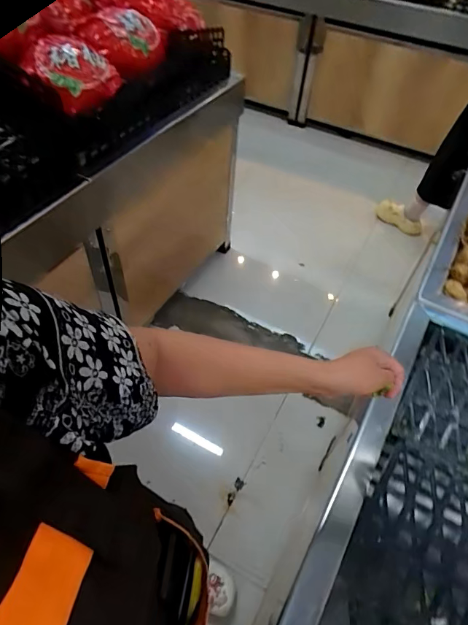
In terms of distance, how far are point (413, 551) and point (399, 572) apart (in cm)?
3.3

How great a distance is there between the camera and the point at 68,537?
0.241 meters

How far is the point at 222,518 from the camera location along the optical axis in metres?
1.342

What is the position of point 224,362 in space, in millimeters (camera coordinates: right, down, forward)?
(-11, 57, 472)

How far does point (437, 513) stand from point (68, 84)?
1038 millimetres

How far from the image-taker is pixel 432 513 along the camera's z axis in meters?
0.620

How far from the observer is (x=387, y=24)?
7.496 feet

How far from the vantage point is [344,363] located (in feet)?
1.605

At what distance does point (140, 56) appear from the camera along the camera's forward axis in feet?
3.251

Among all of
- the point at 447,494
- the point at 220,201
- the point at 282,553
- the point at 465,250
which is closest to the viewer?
the point at 447,494

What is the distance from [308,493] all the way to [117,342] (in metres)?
1.208

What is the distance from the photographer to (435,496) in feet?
2.066

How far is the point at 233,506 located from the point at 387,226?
1.798m

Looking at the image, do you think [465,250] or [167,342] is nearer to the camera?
[167,342]

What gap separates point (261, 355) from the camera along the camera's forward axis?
1.570 feet

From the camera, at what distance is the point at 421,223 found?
2.261 metres

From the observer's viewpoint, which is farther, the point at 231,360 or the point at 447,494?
the point at 447,494

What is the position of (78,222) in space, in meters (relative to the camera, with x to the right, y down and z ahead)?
(-0.401, -0.232, 1.069)

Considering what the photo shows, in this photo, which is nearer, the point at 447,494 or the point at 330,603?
the point at 330,603

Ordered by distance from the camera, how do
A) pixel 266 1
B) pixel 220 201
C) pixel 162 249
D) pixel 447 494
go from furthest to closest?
pixel 266 1 > pixel 162 249 > pixel 220 201 > pixel 447 494

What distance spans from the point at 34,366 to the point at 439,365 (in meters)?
0.660

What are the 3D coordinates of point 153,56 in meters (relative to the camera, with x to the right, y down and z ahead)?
(-0.203, -0.643, 1.042)

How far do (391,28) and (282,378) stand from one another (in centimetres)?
258.4
